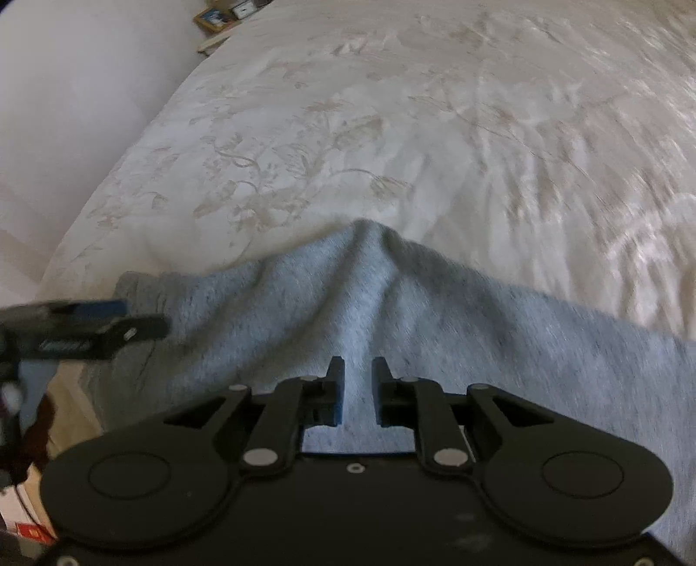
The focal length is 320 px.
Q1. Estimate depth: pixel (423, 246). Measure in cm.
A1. 21.6 cm

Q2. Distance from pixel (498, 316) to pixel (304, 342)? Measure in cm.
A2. 12.3 cm

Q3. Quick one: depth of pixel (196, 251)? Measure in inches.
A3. 11.8 in

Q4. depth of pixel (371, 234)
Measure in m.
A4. 0.232 m

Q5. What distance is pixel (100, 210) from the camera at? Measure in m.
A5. 0.455 m

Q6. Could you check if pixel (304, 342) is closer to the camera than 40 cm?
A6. Yes

